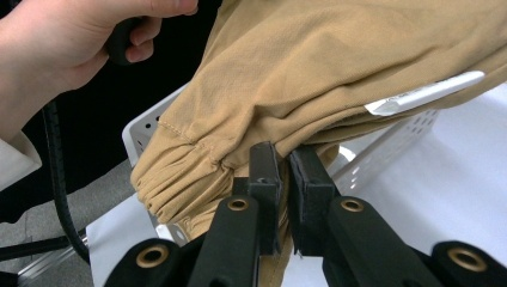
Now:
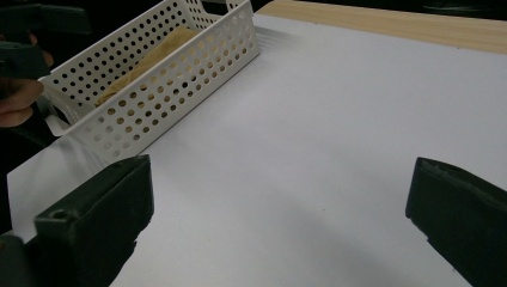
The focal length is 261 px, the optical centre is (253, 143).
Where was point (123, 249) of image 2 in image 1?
on the gripper
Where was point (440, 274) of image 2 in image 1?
out of view
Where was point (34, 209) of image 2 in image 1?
out of view
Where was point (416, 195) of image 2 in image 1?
on the gripper
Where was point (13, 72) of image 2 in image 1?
moved
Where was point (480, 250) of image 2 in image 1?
on the gripper
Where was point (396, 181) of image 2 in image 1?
out of view
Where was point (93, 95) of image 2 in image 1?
hidden
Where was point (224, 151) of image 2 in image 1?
out of view
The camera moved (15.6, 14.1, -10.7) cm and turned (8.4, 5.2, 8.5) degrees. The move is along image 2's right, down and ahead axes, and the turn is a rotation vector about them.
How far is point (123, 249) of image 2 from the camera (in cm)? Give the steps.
Same point in image 1: it moves with the camera, so can't triangulate
Depth: about 7.1 cm
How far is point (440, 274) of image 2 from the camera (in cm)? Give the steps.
Same point in image 1: out of view, so can't triangulate
Depth: about 16.7 cm
